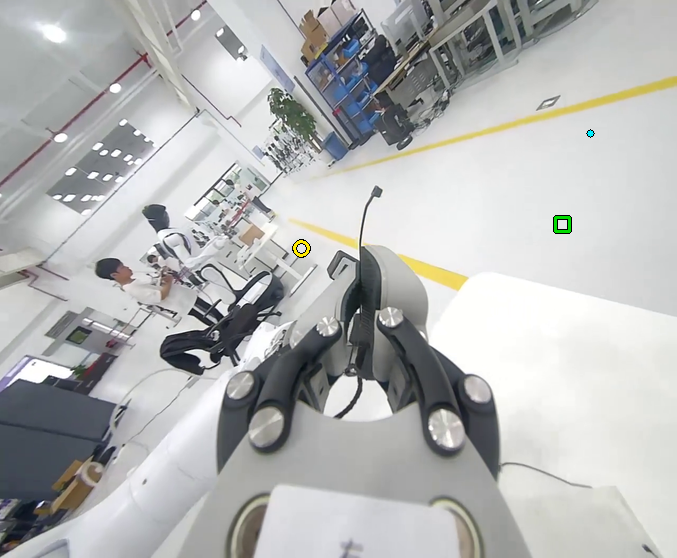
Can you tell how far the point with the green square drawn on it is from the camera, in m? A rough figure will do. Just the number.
1.2
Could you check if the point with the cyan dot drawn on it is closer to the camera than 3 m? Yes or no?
Yes
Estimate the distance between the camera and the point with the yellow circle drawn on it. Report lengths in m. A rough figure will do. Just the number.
3.6
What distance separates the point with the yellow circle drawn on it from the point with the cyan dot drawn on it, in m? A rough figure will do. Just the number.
3.2
